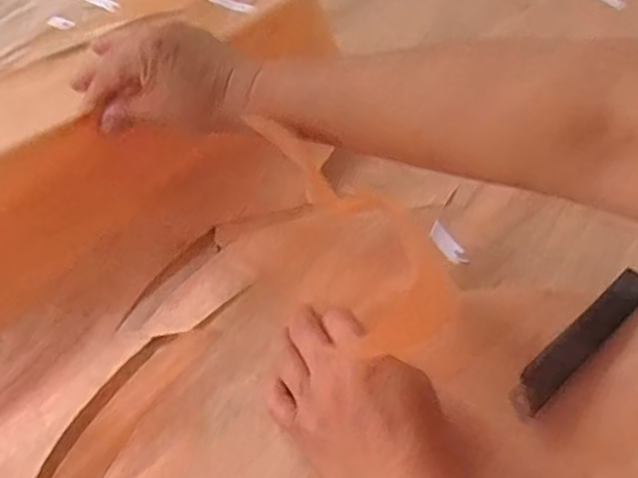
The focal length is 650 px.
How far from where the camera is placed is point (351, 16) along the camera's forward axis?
2.111 ft

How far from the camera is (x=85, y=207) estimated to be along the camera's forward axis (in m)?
0.438

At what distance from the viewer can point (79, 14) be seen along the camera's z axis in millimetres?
610

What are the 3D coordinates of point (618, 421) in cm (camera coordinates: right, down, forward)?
(17.8, 10.9, 38.8)

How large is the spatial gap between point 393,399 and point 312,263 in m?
0.136

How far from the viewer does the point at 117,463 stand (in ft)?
1.209

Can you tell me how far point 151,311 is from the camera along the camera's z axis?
0.428 m

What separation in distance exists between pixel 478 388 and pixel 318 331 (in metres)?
0.108

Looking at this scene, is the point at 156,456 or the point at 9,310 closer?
the point at 156,456

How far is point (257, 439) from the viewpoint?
0.381 metres

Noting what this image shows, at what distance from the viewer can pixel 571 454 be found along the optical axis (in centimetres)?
37.6

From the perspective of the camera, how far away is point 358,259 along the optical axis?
0.459 metres

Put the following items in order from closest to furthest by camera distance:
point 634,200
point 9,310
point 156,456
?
point 634,200, point 156,456, point 9,310

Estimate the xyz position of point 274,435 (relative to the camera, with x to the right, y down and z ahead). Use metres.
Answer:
(-0.026, 0.115, 0.381)

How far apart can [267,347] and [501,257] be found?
0.570 feet

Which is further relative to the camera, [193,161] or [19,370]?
[193,161]

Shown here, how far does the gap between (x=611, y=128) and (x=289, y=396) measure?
219 mm

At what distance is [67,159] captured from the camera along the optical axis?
42.6 centimetres

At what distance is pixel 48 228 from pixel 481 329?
0.292m

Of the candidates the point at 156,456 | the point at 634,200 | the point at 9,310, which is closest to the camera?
the point at 634,200

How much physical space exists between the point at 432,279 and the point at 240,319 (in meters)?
0.134

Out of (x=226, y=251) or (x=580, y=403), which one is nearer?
(x=580, y=403)

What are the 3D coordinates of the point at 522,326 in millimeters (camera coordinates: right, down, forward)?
(133, 58, 427)
